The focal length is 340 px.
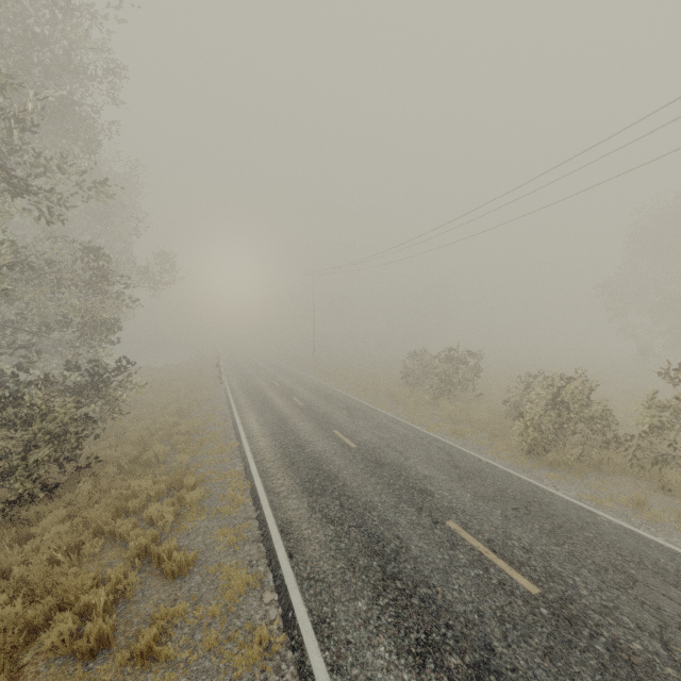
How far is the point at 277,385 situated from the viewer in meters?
26.0

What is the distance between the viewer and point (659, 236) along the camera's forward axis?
27.9m

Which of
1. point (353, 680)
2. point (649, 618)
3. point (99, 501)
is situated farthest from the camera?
point (99, 501)

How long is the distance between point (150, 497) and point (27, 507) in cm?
265

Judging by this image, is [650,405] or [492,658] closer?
[492,658]

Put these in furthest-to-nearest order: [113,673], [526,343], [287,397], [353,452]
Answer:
[526,343]
[287,397]
[353,452]
[113,673]

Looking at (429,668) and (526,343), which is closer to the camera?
(429,668)

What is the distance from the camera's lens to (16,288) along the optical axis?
11.4 m

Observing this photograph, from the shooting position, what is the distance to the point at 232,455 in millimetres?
12609

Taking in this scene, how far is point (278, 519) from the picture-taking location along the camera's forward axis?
8055mm

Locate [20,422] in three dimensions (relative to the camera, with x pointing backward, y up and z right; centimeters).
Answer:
(-925, -224, -869)

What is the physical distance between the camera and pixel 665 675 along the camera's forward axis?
13.9ft

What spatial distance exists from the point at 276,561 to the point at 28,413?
779 cm

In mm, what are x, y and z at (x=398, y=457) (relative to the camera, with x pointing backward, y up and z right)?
(-11438, -3914, 1948)

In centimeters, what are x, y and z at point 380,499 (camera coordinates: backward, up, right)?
(-866, -405, 102)

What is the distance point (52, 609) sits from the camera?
571 centimetres

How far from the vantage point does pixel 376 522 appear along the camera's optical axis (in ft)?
25.1

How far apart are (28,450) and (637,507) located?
16.5m

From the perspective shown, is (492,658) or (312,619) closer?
(492,658)

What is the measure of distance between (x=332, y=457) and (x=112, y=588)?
6.76m

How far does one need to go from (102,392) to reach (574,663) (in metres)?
14.7
